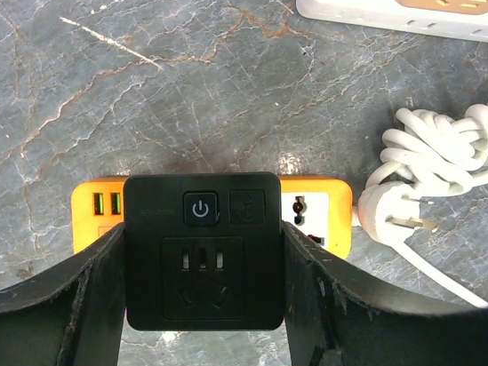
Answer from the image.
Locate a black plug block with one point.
(214, 307)
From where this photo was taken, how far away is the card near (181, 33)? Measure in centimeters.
I'd need a view that shows the card, and this one doesn't.
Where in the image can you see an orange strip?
(92, 227)
